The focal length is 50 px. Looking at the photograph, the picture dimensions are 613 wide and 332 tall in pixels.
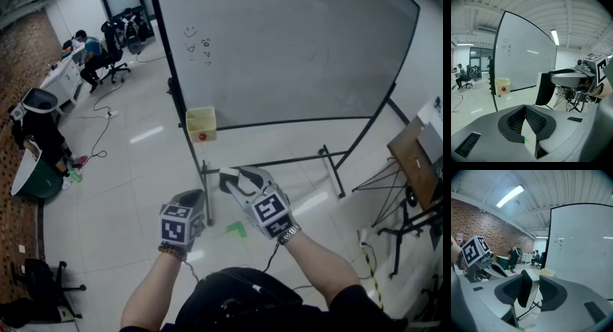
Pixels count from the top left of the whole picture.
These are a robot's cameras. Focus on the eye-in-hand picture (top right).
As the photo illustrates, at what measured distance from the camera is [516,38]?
0.354 meters

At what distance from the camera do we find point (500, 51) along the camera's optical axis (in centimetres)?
30.0

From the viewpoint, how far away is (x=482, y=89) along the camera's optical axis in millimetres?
1515

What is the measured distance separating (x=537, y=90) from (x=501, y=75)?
0.373m

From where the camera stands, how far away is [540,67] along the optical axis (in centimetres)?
71.7

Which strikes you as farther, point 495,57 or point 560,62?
point 560,62

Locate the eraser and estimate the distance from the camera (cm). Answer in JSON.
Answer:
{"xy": [545, 89], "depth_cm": 13.6}

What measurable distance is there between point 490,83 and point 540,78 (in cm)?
41.3

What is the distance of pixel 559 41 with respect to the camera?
2163mm

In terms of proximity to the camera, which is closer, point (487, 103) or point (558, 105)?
point (487, 103)

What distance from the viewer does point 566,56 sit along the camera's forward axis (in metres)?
2.586

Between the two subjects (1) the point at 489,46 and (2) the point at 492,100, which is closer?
(2) the point at 492,100

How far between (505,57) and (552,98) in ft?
6.955

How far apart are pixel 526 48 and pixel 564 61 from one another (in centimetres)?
326.5

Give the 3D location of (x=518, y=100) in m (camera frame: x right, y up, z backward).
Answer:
(-0.456, -0.668, -1.510)

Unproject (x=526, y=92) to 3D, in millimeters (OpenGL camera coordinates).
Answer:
(-256, -520, -2089)

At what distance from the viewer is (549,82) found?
0.431 ft

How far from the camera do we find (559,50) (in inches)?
107.62
